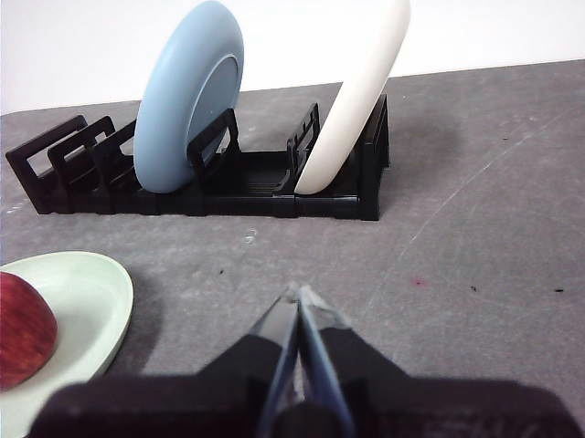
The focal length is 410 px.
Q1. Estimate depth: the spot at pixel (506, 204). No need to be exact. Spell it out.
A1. Fourteen inches

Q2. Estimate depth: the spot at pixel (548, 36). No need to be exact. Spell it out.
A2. Twenty-five inches

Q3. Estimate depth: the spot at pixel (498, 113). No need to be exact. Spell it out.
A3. Twenty-one inches

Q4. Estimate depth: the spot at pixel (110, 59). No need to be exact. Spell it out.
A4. Thirty-two inches

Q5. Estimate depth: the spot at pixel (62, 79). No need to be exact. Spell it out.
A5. Thirty-four inches

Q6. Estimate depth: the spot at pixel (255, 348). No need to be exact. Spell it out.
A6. Four inches

